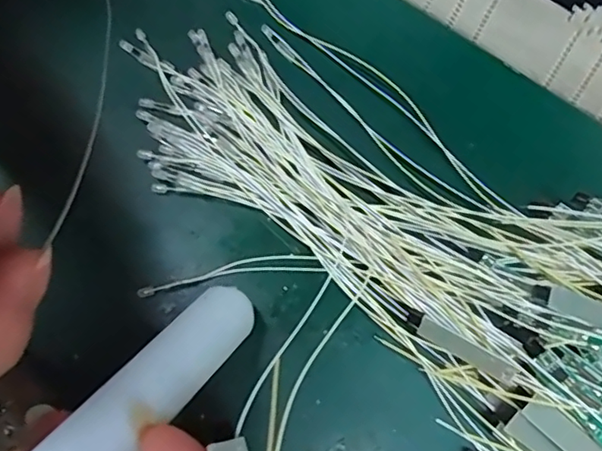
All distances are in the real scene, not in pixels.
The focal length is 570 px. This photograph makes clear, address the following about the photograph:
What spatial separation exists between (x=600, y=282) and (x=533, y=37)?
0.344ft

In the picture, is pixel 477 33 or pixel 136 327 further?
pixel 477 33

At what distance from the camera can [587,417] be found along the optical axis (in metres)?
0.164

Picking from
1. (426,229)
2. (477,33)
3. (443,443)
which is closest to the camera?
(443,443)

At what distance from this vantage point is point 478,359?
0.175 m

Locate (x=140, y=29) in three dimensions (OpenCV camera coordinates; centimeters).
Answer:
(-6.6, -8.0, 23.7)

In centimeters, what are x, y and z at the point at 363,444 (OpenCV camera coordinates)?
(2.0, 7.0, 18.0)

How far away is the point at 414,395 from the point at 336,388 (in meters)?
0.026

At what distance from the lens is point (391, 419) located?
7.21 inches

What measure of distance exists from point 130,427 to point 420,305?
9.9cm

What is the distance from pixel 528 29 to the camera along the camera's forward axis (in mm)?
231

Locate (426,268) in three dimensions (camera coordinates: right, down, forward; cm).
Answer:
(4.3, 1.5, 19.5)

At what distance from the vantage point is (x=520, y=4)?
22.7 centimetres

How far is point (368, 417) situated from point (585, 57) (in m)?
0.161

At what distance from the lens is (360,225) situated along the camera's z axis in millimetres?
194

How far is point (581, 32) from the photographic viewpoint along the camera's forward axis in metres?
0.219

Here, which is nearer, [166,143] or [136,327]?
[136,327]

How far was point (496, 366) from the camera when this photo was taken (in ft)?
0.562

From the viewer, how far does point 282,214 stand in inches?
8.05

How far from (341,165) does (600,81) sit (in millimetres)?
109

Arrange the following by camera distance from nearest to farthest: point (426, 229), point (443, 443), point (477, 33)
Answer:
point (443, 443)
point (426, 229)
point (477, 33)

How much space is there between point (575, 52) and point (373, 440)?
166 mm

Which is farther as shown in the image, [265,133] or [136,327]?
[265,133]
